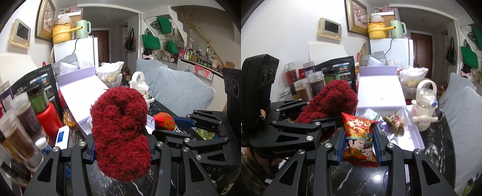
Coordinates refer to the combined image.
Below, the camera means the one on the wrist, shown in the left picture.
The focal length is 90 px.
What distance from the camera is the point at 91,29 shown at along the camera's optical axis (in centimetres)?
269.2

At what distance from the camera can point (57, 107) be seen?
13.52 inches

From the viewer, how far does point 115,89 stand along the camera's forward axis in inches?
4.01

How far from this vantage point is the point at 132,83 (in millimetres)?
353

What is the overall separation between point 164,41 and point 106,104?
8.780ft

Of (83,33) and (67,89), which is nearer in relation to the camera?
(67,89)

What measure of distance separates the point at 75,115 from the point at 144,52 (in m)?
2.00

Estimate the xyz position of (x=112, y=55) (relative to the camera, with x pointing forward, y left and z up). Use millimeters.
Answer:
(3431, 304, 1902)

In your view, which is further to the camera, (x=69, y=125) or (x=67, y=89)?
(x=67, y=89)

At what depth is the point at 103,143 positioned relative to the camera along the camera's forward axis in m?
0.07

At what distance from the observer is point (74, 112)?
0.33 m

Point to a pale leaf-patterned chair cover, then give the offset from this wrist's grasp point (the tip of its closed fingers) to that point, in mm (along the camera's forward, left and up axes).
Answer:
(181, 90), offset (377, -399, 110)

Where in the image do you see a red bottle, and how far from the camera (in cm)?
(49, 119), 21.9 cm

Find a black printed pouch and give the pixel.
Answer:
[37, 81]

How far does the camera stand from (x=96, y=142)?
0.08 metres

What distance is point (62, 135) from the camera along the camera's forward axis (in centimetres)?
23.1

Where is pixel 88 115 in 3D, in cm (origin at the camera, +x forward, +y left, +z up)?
(34.0, 12.4, -5.1)

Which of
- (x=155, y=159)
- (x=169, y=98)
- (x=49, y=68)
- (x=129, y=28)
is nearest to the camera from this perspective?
(x=155, y=159)

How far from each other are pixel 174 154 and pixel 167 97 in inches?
23.19

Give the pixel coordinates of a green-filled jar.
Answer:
(38, 98)
